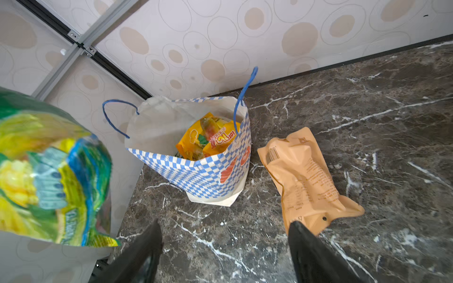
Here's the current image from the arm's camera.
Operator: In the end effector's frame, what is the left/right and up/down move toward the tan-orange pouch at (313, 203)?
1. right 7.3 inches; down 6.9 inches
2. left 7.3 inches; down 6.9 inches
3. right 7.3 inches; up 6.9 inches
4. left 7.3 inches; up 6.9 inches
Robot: 1
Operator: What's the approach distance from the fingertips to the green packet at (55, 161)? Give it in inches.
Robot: 0.3 inches
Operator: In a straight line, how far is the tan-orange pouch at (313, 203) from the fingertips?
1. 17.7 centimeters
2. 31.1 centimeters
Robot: 2
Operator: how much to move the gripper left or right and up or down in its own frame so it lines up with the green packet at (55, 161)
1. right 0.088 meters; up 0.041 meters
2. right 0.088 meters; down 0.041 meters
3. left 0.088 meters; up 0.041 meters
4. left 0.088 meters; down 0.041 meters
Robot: 3
